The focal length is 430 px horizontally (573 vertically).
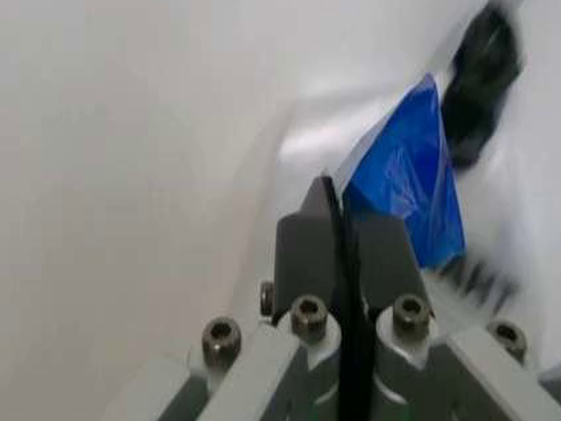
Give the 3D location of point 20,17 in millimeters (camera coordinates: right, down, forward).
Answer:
(-195, -109, 328)

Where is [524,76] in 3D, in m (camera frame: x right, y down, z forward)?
(0.217, -0.089, 0.374)

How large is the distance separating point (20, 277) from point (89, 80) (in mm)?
144

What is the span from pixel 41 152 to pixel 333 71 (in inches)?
9.54

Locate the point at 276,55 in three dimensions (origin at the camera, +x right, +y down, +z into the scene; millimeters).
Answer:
(-3, -95, 350)

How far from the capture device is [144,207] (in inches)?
14.60

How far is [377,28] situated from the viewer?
35.2 centimetres

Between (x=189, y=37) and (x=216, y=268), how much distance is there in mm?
150

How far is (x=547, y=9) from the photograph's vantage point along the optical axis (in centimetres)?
36.0

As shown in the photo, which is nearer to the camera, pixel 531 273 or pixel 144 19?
pixel 144 19

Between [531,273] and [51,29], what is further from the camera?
[531,273]

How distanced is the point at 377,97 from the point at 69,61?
248 millimetres

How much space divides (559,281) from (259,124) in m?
0.325

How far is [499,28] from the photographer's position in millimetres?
359

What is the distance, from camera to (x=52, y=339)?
392 millimetres

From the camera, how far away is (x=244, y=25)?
343mm

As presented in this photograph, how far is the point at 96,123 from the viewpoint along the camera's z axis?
1.152 feet

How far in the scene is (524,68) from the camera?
0.372 metres

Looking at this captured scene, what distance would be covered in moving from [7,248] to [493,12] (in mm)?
436

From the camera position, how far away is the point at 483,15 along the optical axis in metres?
0.357
